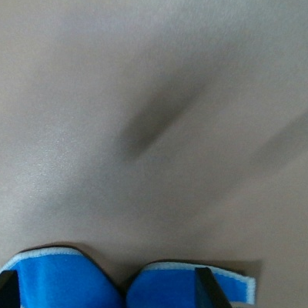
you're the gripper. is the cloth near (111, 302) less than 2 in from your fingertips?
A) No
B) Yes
A)

